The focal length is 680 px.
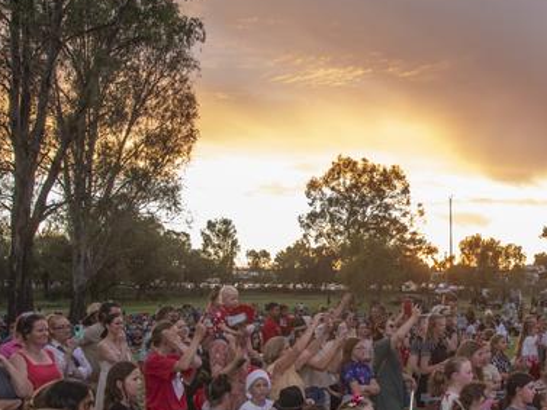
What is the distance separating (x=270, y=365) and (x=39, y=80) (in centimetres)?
1297

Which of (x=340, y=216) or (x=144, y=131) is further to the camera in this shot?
(x=340, y=216)

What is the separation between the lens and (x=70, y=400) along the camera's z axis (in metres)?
4.31

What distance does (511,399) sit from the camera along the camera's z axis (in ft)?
19.3

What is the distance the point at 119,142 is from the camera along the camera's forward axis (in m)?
26.6

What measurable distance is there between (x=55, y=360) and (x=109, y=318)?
2.87 ft

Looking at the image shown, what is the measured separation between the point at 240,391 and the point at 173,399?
105 cm

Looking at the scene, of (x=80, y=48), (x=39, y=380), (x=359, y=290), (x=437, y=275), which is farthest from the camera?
(x=437, y=275)

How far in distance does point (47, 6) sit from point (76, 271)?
1281 centimetres

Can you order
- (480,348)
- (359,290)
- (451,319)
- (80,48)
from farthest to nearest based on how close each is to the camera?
1. (359,290)
2. (80,48)
3. (451,319)
4. (480,348)

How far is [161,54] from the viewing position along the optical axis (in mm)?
24831

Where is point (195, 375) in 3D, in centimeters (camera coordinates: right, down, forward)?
(-95, 207, 815)

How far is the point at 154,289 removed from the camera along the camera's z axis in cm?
7459

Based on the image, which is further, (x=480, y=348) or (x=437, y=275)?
(x=437, y=275)

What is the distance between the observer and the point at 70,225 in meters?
27.8

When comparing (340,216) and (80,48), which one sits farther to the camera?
(340,216)

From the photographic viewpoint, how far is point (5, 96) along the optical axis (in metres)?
17.9

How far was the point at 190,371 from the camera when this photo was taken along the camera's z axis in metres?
8.18

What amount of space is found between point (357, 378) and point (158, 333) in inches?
94.5

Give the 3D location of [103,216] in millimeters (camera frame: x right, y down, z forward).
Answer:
(-6658, 493, 27186)

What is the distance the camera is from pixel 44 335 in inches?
253

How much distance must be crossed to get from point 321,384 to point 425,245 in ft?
173

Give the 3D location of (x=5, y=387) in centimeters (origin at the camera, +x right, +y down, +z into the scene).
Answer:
(-226, 154, 573)
